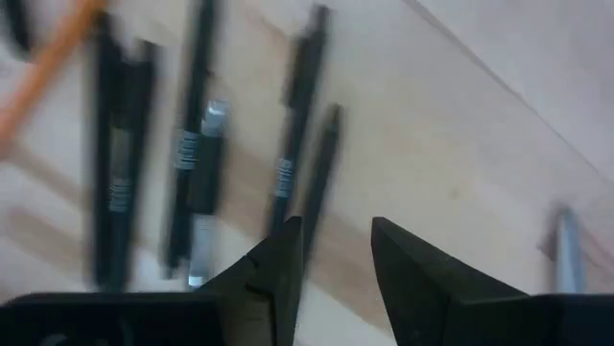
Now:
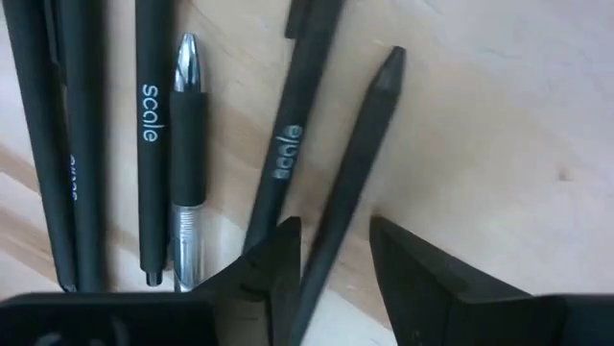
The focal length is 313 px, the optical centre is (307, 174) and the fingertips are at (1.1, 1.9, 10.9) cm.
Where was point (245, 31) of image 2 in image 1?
[254, 99]
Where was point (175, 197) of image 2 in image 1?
[195, 208]
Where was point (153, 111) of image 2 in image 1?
[187, 148]
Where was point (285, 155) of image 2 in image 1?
[282, 180]
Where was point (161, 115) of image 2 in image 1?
[191, 151]
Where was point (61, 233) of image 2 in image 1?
[97, 237]
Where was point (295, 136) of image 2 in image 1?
[287, 169]
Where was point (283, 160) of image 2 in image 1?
[281, 183]
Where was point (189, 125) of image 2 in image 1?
[211, 158]
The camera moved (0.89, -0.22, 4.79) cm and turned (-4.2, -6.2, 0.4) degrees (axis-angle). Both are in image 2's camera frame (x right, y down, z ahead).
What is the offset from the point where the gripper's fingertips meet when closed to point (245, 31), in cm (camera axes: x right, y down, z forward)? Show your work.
In image 1: (254, 99)
Lens distortion: small
With the camera's turn undone = (254, 99) rotated by (4.2, 6.2, -0.4) degrees = (287, 76)
Shift in y = 76 - 31 = 45 px
Pixels from centre = 76 - 174 = -98 px
Depth = (focal length × move down - pixels from centre × move ahead) / shift = (313 × (-0.22) - (-98) × 4.79) / 45 = (-68.86 - (-469.42)) / 45 = 400.56 / 45 = 8.9 cm
Right of the camera = (x - centre x) × depth / focal length = (245 - 307) × 8.9 / 313 = -1.8 cm
Down from the camera = (y - centre y) × depth / focal length = (31 - 174) × 8.9 / 313 = -4.1 cm
From the fingertips = (right, down, depth) - fingertips = (-1.8, -4.1, 8.9) - (1.1, 1.9, 10.9) = (-2.9, -6.0, -2.0) cm
Between the fingers? no
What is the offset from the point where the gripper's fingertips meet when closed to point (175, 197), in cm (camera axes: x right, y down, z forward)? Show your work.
In image 1: (195, 208)
Lens distortion: small
With the camera's turn undone = (195, 208) rotated by (4.2, 6.2, -0.4) degrees = (233, 185)
Shift in x = 233 - 175 = 58 px
Pixels from centre = 233 - 307 = -74 px
Depth = (focal length × move right - pixels from centre × move ahead) / shift = (313 × 0.89 - (-74) × 4.79) / 58 = (278.57 - (-354.46)) / 58 = 633.03 / 58 = 10.9 cm
Right of the camera = (x - centre x) × depth / focal length = (175 - 307) × 10.9 / 313 = -4.6 cm
Down from the camera = (y - centre y) × depth / focal length = (197 - 174) × 10.9 / 313 = 0.8 cm
From the fingertips = (right, down, depth) - fingertips = (-4.6, 0.8, 10.9) - (1.1, 1.9, 10.9) = (-5.7, -1.1, 0.0) cm
Between the fingers? no
